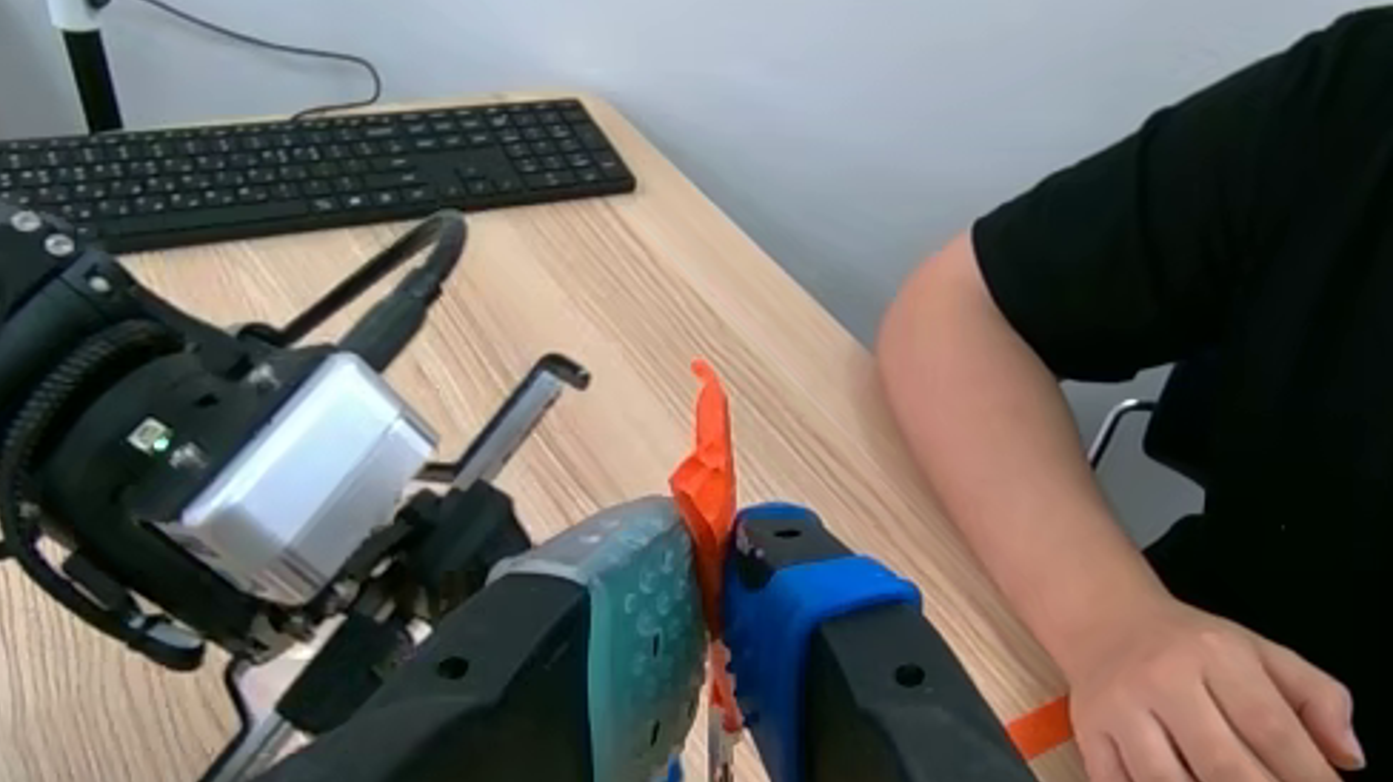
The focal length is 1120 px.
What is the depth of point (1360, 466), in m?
0.551
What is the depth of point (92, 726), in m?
0.426
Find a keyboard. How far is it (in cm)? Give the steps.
Position in the image: (264, 166)
Edge pixels: (25, 199), (616, 152)
Span in pixels = √((616 - 25)² + (199 - 152)²) = 593 px
True span ≈ 36.2 cm
Depth = focal length × true span / span in pixels = 1120 × 36.2 / 593 = 68.4 cm
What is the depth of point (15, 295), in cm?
25.9
